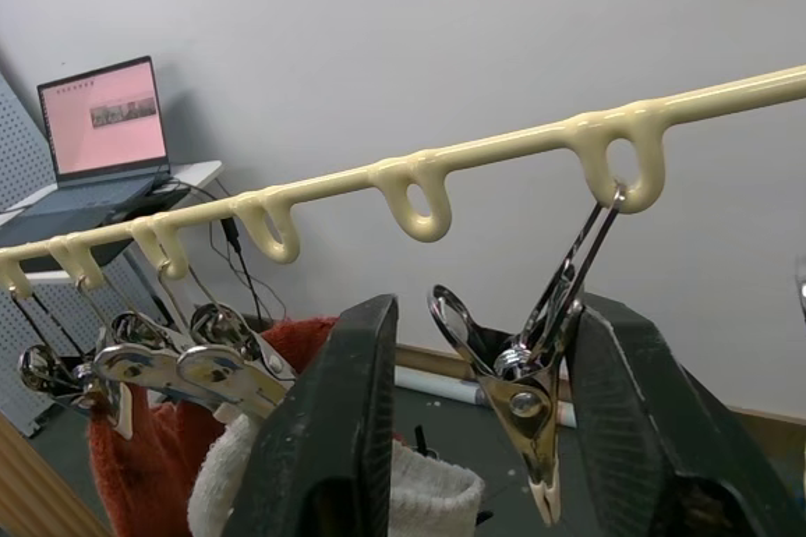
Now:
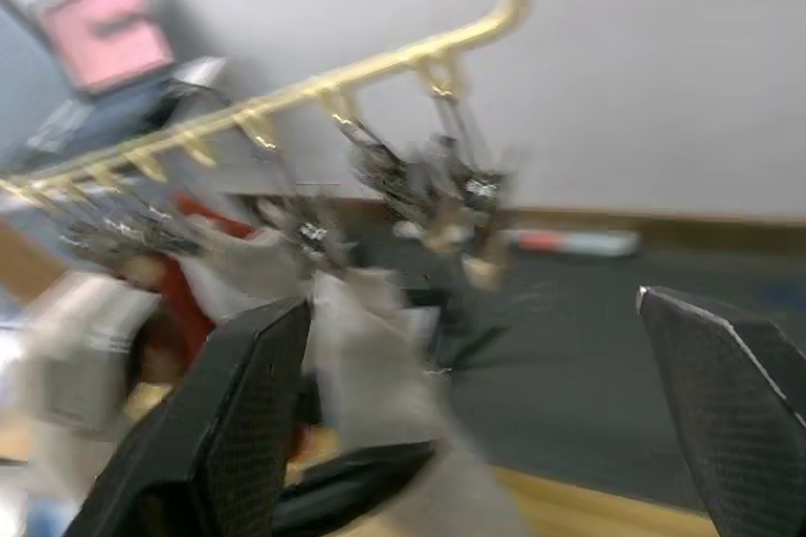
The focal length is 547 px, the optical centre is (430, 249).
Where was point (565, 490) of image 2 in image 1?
out of view
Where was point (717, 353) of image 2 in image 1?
on the gripper
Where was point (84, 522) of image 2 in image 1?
on the gripper
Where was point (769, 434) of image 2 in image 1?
on the gripper
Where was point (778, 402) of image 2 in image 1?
on the gripper
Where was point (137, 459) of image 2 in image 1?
on the gripper
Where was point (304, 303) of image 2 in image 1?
on the gripper
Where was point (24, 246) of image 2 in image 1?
out of view
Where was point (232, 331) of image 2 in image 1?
on the gripper
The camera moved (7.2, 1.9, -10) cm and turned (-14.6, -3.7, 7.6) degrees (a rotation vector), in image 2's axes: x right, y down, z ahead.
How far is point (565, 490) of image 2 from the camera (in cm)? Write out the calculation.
Same point in image 1: out of view, so can't triangulate
Estimated depth ~ 34.2 cm
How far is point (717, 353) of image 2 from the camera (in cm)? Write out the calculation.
Same point in image 1: it moves with the camera, so can't triangulate
Estimated depth ~ 7.7 cm
